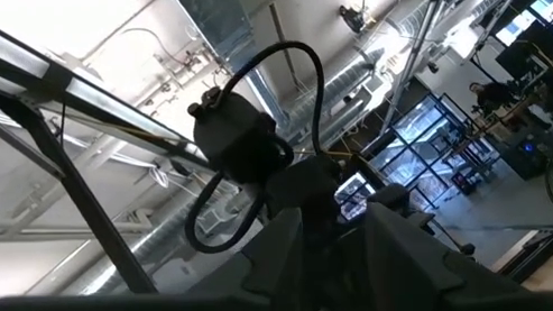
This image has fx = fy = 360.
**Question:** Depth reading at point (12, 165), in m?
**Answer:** 2.83 m

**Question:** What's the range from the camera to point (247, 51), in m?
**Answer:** 3.02 m

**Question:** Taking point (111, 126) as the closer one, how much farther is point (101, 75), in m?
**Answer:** 0.73 m

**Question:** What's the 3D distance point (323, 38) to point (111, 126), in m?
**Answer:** 2.86 m

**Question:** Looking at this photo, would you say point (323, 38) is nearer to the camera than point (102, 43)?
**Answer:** nope

